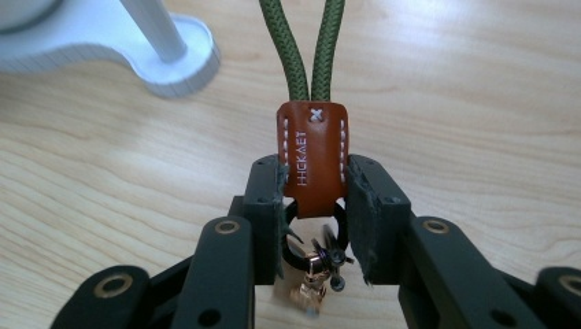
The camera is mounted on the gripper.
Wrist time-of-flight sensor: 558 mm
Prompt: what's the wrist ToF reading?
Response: 558 mm

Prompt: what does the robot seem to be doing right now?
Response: It looks like it's picking up or holding a keychain-like leather tag in its gripper.

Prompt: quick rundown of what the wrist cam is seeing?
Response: Black gripper fingers are closed around a brown leather tag with white stitching, which has a green cord at one end and a dark ring with small metal pieces at the other. It's over a light wood-grain surface. A white object with a post is partly in view at the top left.

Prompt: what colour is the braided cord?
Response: The cord is dark olive green.

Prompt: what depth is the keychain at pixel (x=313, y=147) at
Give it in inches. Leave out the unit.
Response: 3.4

